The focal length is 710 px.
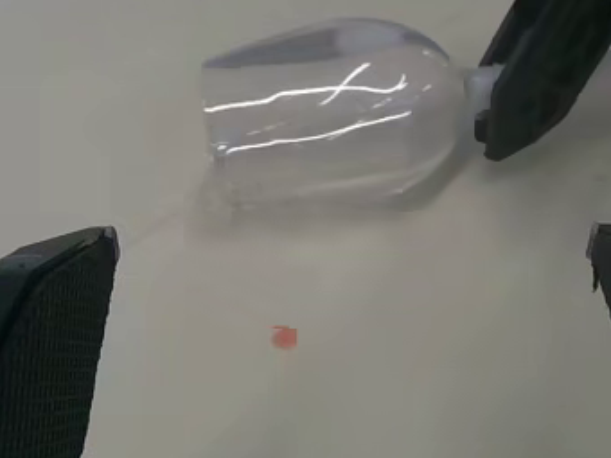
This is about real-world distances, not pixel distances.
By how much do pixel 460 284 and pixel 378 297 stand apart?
30 mm

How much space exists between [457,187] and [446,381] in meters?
0.104

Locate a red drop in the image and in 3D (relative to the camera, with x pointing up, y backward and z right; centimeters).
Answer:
(284, 334), at (-3.6, -24.5, -0.7)

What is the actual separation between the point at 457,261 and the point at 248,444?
0.345ft

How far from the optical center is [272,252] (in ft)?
0.921

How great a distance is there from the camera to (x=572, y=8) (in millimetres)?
221

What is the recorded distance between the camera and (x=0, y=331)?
67mm

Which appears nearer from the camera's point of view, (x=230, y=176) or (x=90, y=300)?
(x=90, y=300)

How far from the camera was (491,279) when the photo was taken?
25.8 cm

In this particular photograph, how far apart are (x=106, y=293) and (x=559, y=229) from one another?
0.218m

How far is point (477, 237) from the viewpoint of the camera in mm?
277

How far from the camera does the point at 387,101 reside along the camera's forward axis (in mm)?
261

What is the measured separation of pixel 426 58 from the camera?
264 millimetres

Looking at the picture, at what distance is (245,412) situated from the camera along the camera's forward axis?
0.221 m

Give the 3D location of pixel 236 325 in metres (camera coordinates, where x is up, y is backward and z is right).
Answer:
(-0.034, -0.250, -0.024)

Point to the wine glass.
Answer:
(326, 123)

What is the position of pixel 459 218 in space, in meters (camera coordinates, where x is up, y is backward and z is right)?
(0.005, -0.286, 0.062)
